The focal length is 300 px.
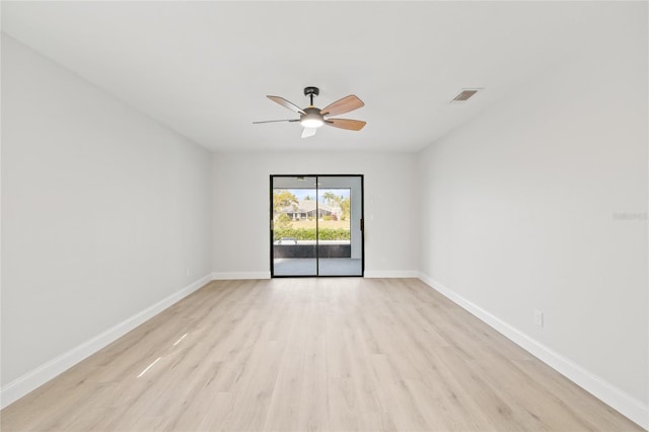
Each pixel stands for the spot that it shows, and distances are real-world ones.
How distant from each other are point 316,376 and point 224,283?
363cm

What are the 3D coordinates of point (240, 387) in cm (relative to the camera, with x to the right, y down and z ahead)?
(-61, 125, 216)

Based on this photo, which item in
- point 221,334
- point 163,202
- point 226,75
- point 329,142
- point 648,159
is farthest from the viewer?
point 329,142

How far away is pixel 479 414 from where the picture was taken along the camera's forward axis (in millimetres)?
1867

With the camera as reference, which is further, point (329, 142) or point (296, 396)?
point (329, 142)

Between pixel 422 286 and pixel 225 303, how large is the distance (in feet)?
10.7

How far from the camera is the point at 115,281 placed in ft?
9.95

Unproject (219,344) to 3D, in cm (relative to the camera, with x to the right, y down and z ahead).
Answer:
(-103, 126, 290)

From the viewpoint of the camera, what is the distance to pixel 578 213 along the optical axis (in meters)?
2.23

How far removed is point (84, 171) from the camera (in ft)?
8.74

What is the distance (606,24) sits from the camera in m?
1.92

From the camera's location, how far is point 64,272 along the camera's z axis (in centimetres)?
243

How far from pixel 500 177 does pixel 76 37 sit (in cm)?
388

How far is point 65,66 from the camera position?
243 cm

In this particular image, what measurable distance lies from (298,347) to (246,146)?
365 cm

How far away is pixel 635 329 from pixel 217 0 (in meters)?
3.21

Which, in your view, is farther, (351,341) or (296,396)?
(351,341)

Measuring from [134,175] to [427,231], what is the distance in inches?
181

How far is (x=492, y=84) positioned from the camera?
2.78 m

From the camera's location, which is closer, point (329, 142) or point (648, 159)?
point (648, 159)

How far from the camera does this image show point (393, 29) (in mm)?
1970

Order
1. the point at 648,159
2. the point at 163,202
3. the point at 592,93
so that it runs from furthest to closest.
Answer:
the point at 163,202 > the point at 592,93 > the point at 648,159

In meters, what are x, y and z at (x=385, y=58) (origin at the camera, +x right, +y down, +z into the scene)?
(0.48, -1.24, 2.32)
